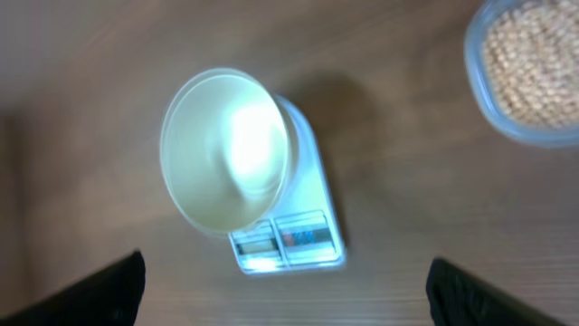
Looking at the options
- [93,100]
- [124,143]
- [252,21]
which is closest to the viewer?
[252,21]

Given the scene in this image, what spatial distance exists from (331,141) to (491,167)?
0.162 meters

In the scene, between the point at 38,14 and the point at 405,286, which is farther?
the point at 38,14

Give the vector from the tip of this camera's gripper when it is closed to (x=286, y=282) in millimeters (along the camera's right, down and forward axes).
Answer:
(0, 124, 292)

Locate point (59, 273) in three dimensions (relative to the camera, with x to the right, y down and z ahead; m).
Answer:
(-0.531, 0.260, 0.678)

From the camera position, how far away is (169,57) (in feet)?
1.578

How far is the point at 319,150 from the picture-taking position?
1.177ft

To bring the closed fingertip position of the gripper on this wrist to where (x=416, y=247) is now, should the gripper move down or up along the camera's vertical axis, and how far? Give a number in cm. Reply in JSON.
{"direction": "down", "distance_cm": 5.5}

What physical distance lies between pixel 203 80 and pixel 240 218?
154mm

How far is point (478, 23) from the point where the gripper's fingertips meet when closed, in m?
0.235

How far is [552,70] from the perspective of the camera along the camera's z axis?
0.210 meters

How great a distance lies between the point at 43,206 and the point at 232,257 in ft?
1.914

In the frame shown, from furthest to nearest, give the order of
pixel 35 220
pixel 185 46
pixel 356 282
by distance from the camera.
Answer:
pixel 35 220, pixel 185 46, pixel 356 282

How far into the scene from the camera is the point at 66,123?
64.6 cm

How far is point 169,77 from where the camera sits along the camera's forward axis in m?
0.482

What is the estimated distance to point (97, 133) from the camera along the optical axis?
58.8cm

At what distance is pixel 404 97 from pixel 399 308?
0.752 ft

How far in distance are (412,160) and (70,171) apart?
2.294 feet

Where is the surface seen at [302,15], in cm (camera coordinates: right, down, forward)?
(2.0, -18.3, 36.5)

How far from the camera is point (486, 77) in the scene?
0.223 m

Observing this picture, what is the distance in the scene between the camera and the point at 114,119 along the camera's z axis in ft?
1.837

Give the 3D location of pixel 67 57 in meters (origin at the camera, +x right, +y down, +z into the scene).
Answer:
(-0.481, -0.230, 0.637)

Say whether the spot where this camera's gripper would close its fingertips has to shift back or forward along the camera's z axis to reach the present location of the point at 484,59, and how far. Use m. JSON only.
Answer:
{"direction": "forward", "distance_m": 0.133}

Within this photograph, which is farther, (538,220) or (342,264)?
(342,264)

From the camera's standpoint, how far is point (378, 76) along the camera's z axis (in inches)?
12.72

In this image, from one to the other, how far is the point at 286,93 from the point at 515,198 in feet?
0.880
